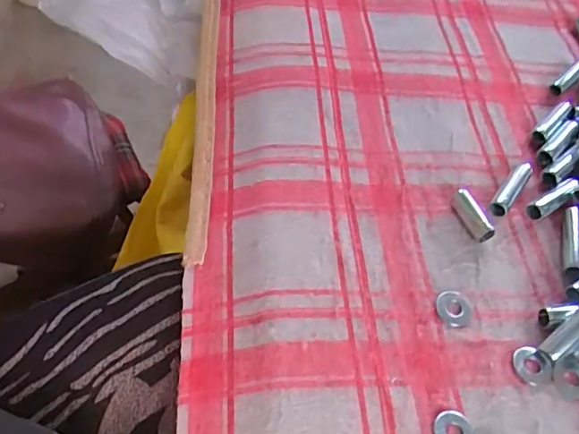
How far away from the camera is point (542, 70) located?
1.253 feet

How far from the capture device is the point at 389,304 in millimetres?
264

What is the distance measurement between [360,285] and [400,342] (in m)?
0.034

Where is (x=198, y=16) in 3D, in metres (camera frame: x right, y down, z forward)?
(-0.087, -0.192, 0.502)

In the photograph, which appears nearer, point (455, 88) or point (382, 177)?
point (382, 177)

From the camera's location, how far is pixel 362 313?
0.258 metres

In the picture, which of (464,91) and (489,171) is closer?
(489,171)

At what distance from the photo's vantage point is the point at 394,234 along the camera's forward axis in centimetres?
29.0

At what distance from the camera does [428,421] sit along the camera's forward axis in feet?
0.758

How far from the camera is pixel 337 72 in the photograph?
1.167 ft

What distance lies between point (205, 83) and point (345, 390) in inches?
9.08

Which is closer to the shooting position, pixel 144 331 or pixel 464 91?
pixel 144 331

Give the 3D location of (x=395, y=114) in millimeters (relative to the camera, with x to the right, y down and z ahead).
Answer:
(69, -67, 343)

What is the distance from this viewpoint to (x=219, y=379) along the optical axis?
0.247m

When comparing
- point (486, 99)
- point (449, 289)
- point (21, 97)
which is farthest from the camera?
point (21, 97)

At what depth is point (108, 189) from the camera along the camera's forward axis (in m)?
0.603

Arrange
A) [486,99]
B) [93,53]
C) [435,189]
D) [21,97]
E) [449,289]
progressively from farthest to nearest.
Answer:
[93,53] > [21,97] > [486,99] > [435,189] > [449,289]

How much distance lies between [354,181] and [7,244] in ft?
1.374

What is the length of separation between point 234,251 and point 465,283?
0.123 meters

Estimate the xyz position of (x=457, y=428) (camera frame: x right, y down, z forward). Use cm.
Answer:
(7.4, 9.3, 23.0)

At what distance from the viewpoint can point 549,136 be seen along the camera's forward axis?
0.334 meters

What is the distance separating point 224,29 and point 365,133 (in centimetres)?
14.9

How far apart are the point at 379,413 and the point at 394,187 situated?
0.133 metres
